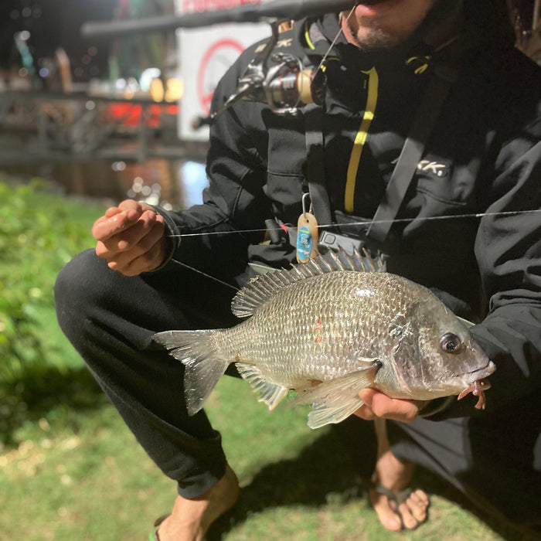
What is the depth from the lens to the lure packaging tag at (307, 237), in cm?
93.6
